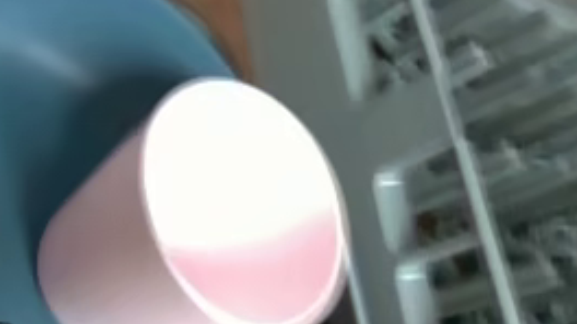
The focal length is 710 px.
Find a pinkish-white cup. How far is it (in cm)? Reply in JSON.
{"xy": [213, 206], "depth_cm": 23.7}
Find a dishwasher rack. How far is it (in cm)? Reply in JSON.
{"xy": [508, 101], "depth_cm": 40.5}
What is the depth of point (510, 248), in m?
0.45
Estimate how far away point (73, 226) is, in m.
0.22
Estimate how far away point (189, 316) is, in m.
0.19
